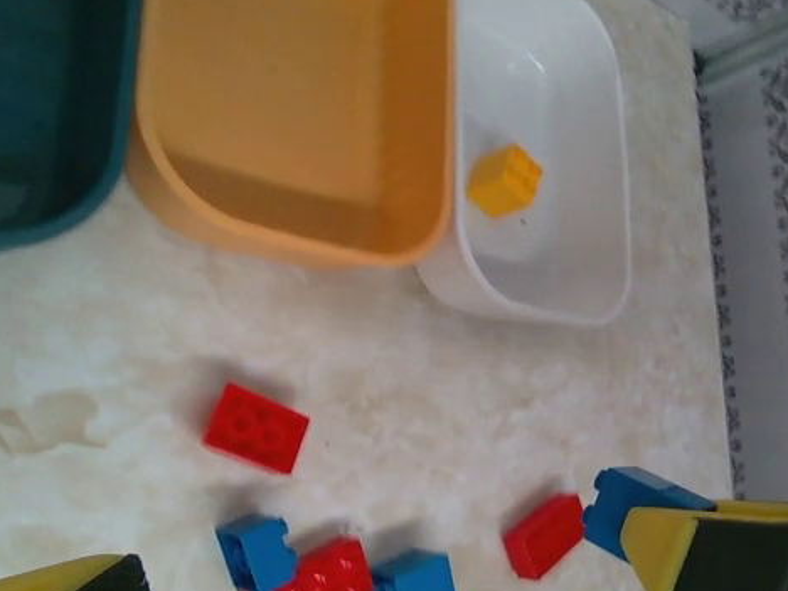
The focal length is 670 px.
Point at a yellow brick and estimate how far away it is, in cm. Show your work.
Position in the image: (507, 179)
Edge pixels: (493, 153), (516, 212)
Size in pixels = √((516 - 493)² + (212 - 153)²) = 63 px
True size ≈ 4.3 cm
Depth = focal length · true size / size in pixels = 670 · 4.3 / 63 = 45.7 cm
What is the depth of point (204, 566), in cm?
32.0
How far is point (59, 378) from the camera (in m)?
0.290
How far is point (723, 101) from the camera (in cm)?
78.0
